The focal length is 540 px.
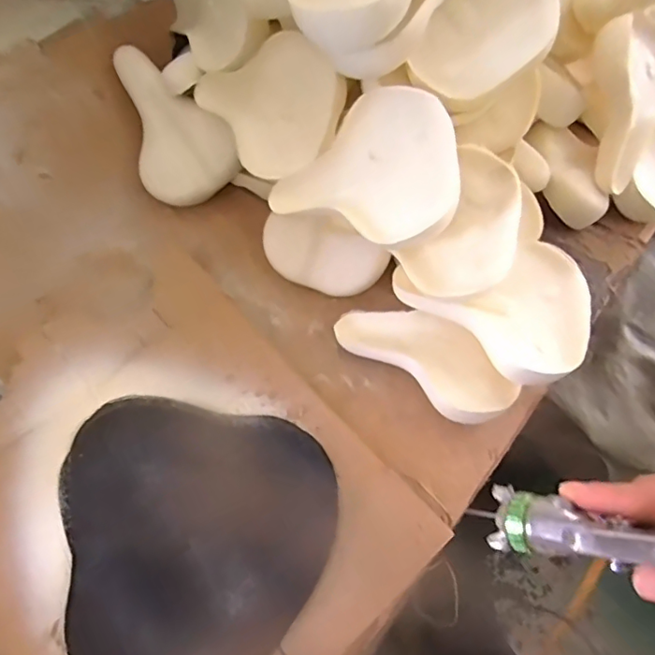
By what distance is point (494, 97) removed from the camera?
762 mm

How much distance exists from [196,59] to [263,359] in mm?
489

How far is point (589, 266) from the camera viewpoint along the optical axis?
0.917m

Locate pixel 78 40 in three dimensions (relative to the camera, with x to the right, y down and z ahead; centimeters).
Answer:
(-39.2, -45.1, 85.2)

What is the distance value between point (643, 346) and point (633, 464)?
24.0cm

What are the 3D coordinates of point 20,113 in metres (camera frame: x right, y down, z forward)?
(-0.456, -0.317, 0.803)

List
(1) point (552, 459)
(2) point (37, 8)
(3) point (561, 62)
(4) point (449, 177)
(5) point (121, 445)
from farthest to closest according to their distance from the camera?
(1) point (552, 459)
(3) point (561, 62)
(2) point (37, 8)
(5) point (121, 445)
(4) point (449, 177)

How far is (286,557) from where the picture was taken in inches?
26.03

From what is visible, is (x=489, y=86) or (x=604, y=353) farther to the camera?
(x=604, y=353)

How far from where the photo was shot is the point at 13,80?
2.601 feet

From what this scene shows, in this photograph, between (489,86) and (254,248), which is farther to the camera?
(254,248)

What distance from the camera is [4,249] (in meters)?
0.816

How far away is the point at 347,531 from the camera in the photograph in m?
0.673

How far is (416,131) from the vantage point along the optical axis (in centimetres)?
66.0

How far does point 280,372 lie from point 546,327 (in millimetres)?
368

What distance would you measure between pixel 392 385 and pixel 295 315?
18.2cm

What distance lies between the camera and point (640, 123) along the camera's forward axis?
892mm

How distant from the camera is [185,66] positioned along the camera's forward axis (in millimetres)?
860

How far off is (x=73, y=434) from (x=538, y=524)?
64.2 centimetres

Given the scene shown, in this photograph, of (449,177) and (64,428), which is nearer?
(449,177)

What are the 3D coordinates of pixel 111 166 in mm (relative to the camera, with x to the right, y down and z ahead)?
(-357, -267, 897)

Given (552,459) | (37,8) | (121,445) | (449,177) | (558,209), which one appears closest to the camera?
(449,177)

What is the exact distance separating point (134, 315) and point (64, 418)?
7.07 inches
